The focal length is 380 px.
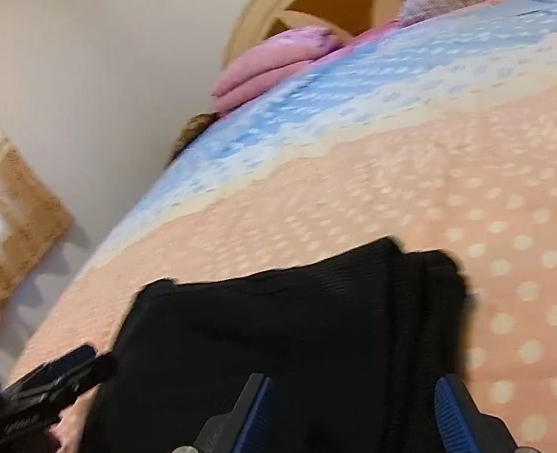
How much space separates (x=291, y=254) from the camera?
0.279 m

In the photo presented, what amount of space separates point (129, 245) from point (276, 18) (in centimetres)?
153.2

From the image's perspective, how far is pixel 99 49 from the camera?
2174 millimetres

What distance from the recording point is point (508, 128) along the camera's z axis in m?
0.255

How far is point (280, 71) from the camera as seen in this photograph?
1.510m

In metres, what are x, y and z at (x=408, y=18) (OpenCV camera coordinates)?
(0.462, -0.848, 1.275)

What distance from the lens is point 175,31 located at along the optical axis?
2.052 m

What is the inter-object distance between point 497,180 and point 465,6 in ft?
4.404

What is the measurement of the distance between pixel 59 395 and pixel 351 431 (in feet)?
0.655

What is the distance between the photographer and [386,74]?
2.207ft

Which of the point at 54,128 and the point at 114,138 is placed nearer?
the point at 54,128

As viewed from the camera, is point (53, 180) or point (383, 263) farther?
point (53, 180)

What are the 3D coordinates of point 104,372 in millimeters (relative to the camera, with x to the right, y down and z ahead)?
(-134, 100, 245)

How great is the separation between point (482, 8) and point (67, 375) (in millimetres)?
1326

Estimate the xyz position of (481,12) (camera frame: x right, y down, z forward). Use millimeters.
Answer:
(558, -680, 888)

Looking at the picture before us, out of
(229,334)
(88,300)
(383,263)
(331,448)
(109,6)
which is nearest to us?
(331,448)

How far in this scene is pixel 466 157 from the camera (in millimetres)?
244

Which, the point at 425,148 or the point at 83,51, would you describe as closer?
the point at 425,148

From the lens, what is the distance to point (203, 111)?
2328 mm

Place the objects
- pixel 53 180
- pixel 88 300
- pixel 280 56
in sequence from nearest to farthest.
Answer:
pixel 88 300 < pixel 280 56 < pixel 53 180

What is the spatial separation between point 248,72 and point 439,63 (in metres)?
1.171

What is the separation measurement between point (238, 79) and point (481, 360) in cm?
168.0

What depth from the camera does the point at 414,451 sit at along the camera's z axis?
4.18 inches
